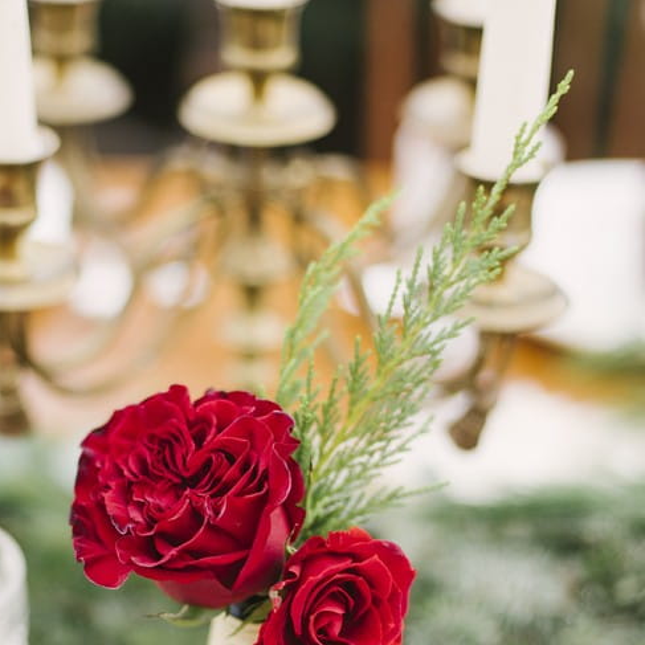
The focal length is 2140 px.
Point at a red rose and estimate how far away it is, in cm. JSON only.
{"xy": [188, 496], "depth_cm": 71.9}
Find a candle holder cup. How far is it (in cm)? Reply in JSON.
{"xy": [8, 270], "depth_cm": 84.4}
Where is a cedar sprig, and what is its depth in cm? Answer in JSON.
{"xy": [395, 355], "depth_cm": 75.5}
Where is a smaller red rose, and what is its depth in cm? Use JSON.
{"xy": [333, 616], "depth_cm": 71.6}
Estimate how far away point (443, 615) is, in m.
1.022
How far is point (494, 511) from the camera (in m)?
1.076
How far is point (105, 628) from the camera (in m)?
1.027
